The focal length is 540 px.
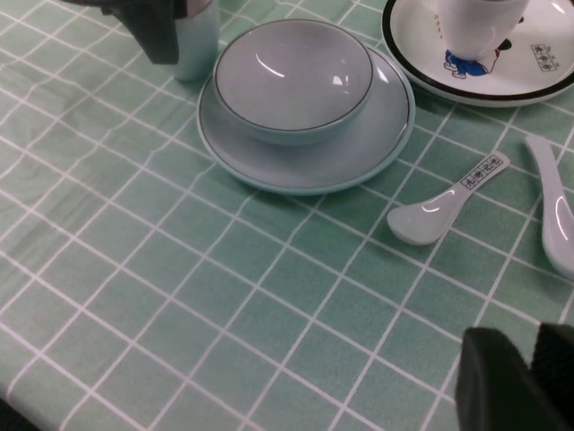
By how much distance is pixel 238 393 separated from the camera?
35.2 cm

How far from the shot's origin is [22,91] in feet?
1.705

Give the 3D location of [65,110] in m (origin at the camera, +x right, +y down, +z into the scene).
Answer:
(-0.197, -0.094, 0.502)

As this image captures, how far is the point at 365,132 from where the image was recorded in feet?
1.482

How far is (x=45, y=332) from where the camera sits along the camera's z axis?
1.270 ft

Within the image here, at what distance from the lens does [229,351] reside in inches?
14.50

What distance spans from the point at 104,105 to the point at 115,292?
0.190 meters

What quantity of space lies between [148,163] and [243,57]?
118mm

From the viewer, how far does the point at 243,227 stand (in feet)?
1.380

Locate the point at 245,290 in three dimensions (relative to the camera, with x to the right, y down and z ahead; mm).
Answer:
(-30, 54, 392)

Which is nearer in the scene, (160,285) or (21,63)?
(160,285)

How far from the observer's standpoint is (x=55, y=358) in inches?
14.82

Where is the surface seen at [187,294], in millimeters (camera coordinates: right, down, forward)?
(-71, 57, 394)

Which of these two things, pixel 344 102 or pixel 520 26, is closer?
pixel 344 102

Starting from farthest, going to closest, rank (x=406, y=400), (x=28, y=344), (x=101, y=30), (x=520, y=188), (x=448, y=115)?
(x=101, y=30)
(x=448, y=115)
(x=520, y=188)
(x=28, y=344)
(x=406, y=400)

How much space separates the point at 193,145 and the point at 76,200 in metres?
0.103

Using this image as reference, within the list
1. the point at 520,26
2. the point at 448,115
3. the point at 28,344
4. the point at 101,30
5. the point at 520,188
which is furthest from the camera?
the point at 101,30

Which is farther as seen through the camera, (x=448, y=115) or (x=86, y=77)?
(x=86, y=77)

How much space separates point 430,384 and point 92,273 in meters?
0.252

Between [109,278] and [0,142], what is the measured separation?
0.179 m

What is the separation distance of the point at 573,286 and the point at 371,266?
0.143 m

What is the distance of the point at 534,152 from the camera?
43.2 cm

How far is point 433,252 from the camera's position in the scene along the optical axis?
397 mm
